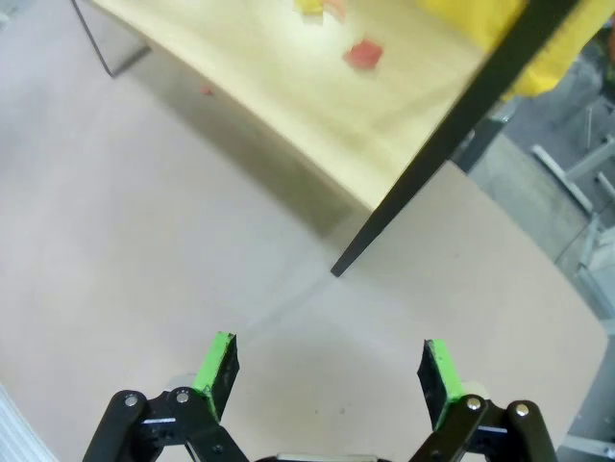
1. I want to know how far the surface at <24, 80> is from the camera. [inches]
18.6 inches
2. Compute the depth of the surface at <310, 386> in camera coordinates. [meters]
0.319 meters
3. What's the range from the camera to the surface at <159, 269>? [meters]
0.359 meters
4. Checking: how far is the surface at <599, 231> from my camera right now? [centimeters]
107.9 centimeters
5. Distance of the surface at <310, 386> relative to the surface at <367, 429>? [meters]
0.071 meters
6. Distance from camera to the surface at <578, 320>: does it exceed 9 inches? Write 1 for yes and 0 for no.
1
